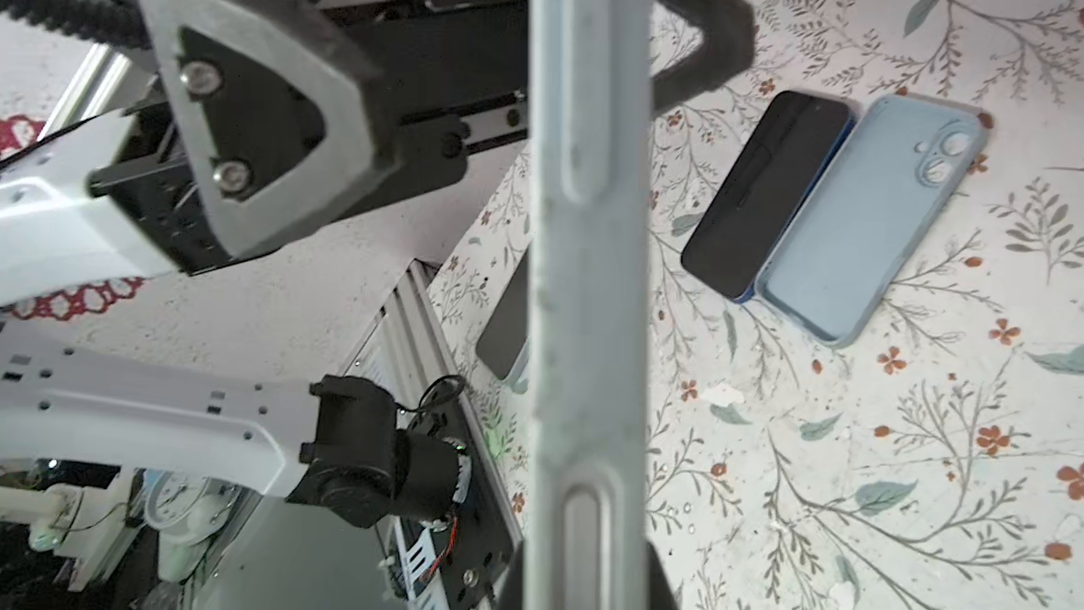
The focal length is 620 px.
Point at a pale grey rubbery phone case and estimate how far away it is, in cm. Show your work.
Position in the image: (890, 180)
Edges: (797, 321), (940, 102)
Span in the image = sqrt((940 - 797)^2 + (321 - 102)^2) = 262 px
Physical span: about 15.1 cm
Distance = focal length * physical span / span in the image = 620 * 15.1 / 262 = 35.7 cm
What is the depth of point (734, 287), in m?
0.416
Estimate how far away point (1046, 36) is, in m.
0.349
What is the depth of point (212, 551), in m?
0.847
